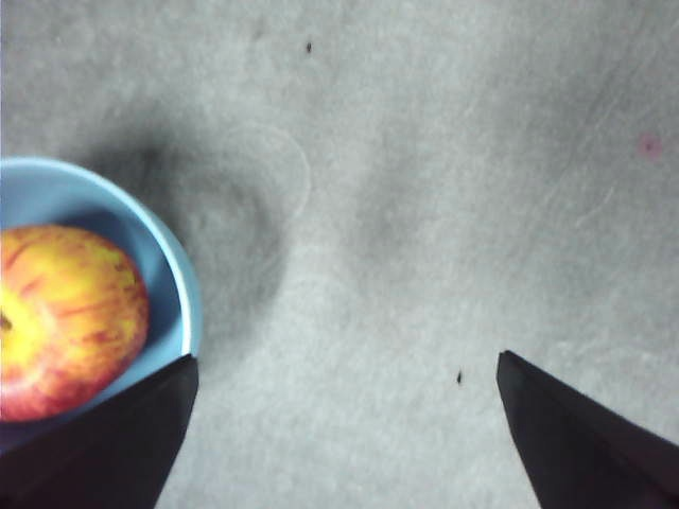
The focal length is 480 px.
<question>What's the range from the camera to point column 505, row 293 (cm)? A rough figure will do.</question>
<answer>It's about 22 cm away.</answer>
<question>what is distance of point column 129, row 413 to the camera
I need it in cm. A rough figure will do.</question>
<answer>Depth: 9 cm.</answer>
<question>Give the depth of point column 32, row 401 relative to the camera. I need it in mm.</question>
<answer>The depth is 167 mm.</answer>
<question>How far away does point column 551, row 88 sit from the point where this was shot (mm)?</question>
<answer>About 216 mm.</answer>
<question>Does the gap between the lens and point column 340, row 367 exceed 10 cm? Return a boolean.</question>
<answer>True</answer>
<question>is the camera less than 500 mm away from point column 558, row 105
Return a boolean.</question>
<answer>True</answer>
